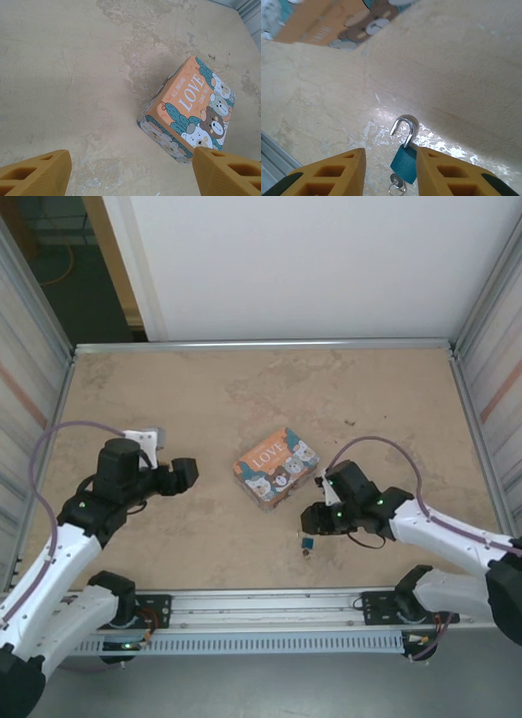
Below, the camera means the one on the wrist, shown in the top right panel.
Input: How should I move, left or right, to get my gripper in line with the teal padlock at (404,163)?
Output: Right
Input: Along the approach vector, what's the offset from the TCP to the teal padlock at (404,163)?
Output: 2.6 cm
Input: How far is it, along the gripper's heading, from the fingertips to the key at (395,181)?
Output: 3.0 cm
